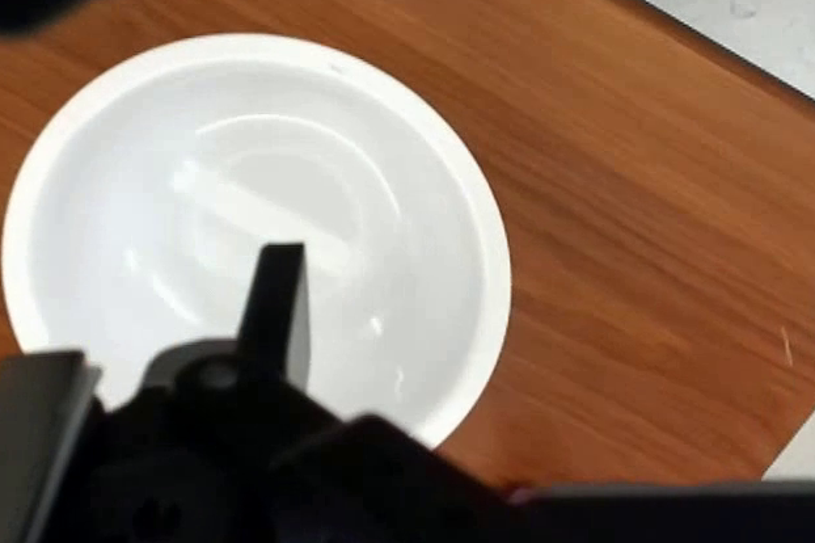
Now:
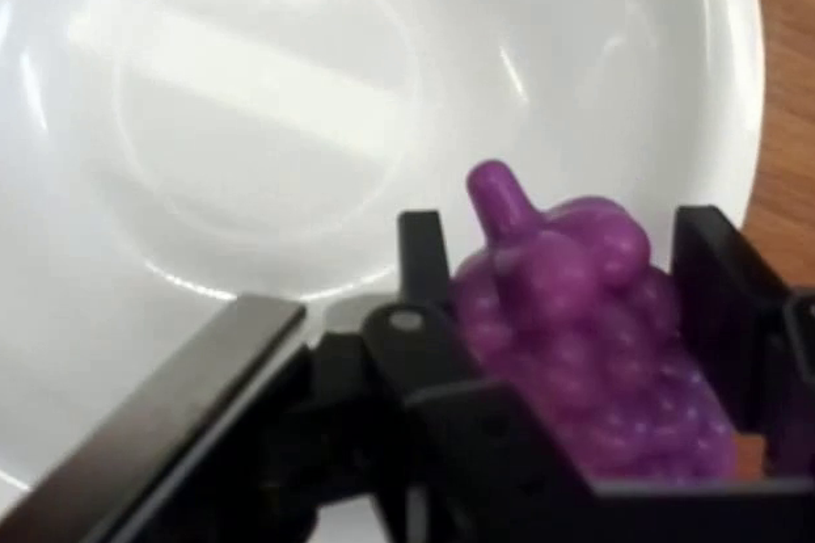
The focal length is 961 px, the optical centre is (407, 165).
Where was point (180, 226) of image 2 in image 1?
[229, 291]
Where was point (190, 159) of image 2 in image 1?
[238, 257]
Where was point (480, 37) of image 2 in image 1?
[404, 229]
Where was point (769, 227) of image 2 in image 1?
[568, 339]
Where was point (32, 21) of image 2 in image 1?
[159, 181]
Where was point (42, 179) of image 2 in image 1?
[159, 263]
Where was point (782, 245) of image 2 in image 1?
[574, 350]
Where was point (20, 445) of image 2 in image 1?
hidden
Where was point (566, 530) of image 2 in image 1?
on the gripper
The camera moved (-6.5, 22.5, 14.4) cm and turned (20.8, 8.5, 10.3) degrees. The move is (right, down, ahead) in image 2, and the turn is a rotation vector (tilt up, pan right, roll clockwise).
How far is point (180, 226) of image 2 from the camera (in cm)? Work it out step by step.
In image 1: (229, 291)
Lens distortion: small
With the camera's turn undone = (229, 291) rotated by (-20.8, -8.5, -10.3) degrees = (106, 747)
Shift in y = 747 - 226 = 521 px
Pixels from centre = 747 - 165 = 582 px
Depth = (focal length * move down - pixels from centre * move ahead) / shift = (961 * 22.5 - 582 * 14.4) / 521 = (21622.5 - 8380.8) / 521 = 13241.7 / 521 = 25.4 cm
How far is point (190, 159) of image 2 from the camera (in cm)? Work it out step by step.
In image 1: (238, 257)
Lens distortion: small
With the camera's turn undone = (238, 257) rotated by (-20.8, -8.5, -10.3) degrees = (113, 700)
Shift in y = 700 - 159 = 541 px
Pixels from centre = 700 - 165 = 535 px
Depth = (focal length * move down - pixels from centre * move ahead) / shift = (961 * 22.5 - 535 * 14.4) / 541 = (21622.5 - 7704) / 541 = 13918.5 / 541 = 25.7 cm
